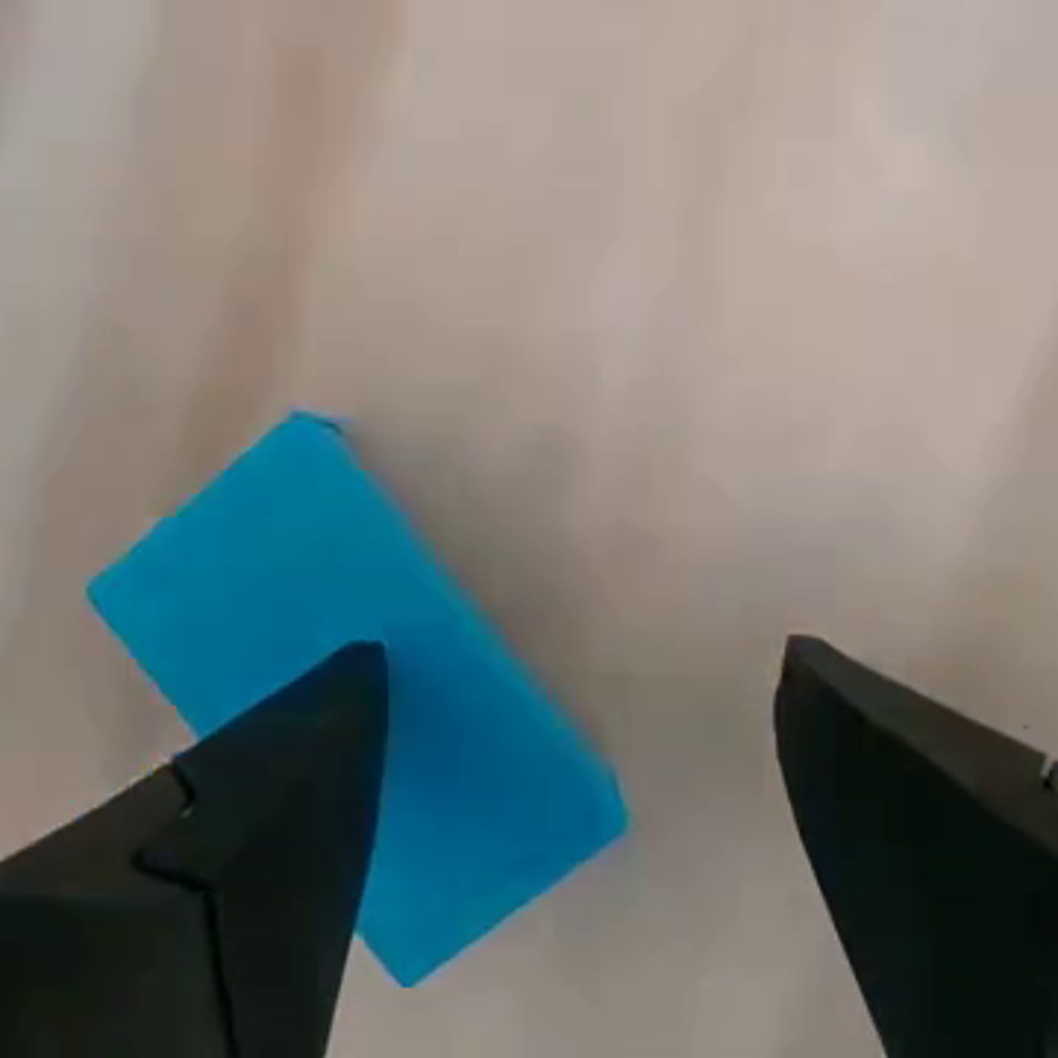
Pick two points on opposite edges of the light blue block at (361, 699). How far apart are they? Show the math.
Physical size ~ 5.9 cm
Edges: (197, 493), (525, 904)
Apparent size = sqrt((525 - 197)**2 + (904 - 493)**2) = 526 px
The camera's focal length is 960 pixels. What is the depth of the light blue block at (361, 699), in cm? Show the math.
Distance from the camera = focal length * physical size / apparent size = 960 * 5.9 / 526 = 10.8 cm
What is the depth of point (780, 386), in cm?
11.7
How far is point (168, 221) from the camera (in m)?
0.117
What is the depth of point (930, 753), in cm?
7.5
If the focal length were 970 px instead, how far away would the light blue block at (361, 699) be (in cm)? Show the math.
Distance from the camera = focal length * physical size / apparent size = 970 * 5.9 / 526 = 10.9 cm
